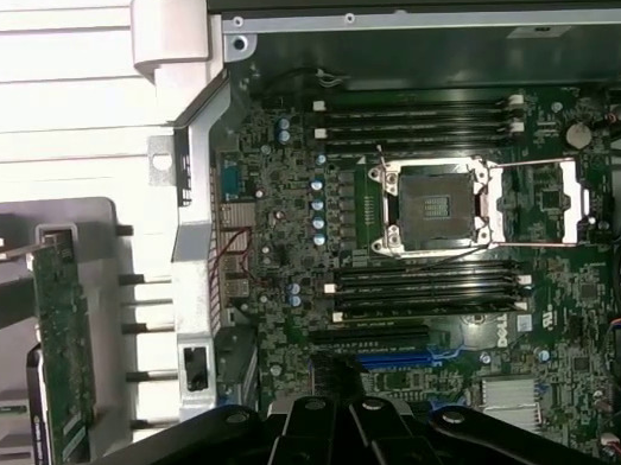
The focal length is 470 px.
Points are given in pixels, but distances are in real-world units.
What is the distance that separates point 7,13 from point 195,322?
0.325 meters

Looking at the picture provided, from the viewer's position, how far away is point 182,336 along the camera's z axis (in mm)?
211

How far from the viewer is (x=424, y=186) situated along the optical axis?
357mm

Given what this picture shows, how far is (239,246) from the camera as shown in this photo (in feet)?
1.082

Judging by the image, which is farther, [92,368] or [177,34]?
[92,368]

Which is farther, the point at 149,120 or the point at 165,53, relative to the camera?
the point at 149,120

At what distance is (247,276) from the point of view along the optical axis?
347 millimetres

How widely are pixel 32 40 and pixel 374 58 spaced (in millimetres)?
281

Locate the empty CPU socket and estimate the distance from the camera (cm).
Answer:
[435, 204], 35.8 cm

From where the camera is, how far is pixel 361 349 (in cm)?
36.2

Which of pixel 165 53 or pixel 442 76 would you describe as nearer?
pixel 165 53

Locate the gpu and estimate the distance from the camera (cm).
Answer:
(63, 350), 31.5 cm

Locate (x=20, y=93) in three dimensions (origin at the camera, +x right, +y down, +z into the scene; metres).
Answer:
(-0.231, -0.111, 0.369)

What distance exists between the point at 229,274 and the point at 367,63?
173mm

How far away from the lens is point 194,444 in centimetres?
9.0

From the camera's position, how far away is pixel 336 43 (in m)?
0.230

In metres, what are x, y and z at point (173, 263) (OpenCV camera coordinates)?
(-0.061, 0.014, 0.208)

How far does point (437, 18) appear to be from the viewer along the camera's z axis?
0.683ft

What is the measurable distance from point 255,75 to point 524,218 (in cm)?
23.0
